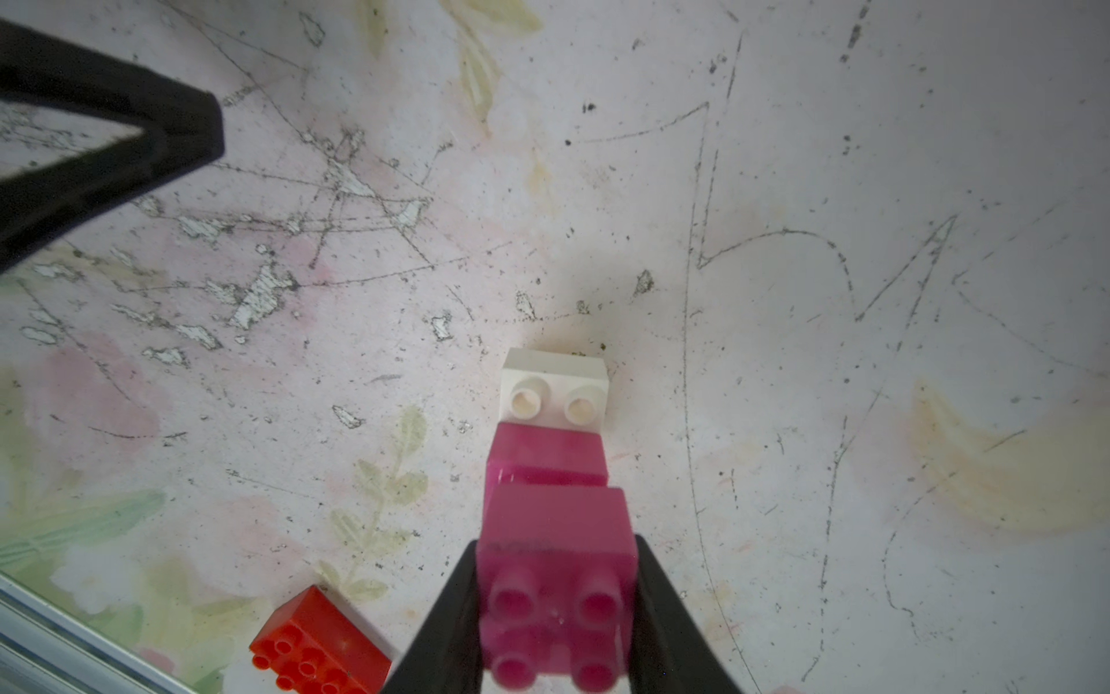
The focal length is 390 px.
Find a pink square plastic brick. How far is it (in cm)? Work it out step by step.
Pixel: (557, 543)
Endpoints: (479, 585), (634, 590)
Size in the image = √((634 − 479)² + (590 − 585)²) = 155 px
Physical size ≈ 3.1 cm
Depth = focal length × physical size ÷ size in the image = 390 × 3.1 ÷ 155 = 7.8 cm
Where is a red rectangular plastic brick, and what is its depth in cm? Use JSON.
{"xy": [321, 656], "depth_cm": 19.6}
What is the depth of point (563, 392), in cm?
11.4
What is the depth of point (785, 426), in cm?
17.8
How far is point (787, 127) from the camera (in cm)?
14.7
